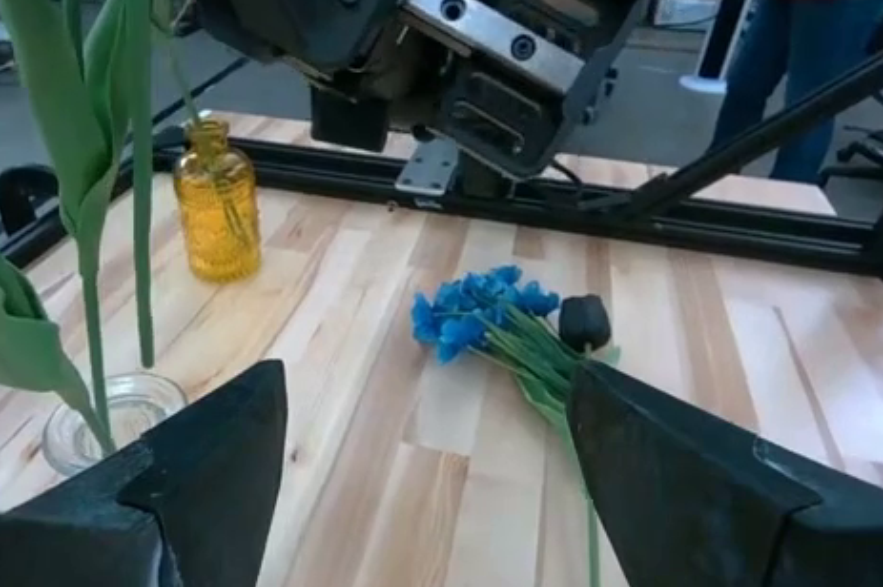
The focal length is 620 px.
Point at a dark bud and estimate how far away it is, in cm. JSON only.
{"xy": [582, 323], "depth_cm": 42.6}
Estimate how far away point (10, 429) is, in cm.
39.2
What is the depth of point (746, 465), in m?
0.067
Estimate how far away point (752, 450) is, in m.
0.071
